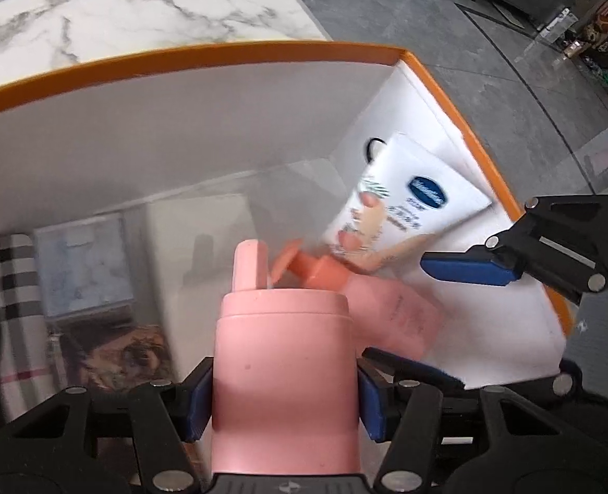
Camera-to-pixel (343, 121) range? In centimetres, please. Roughly is fine. 25 cm
Does this frame include the marble tabletop? (yes/no) yes
Find a pink bottle and give the pixel. (281, 374)
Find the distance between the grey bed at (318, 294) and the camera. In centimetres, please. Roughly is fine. grey bed not visible
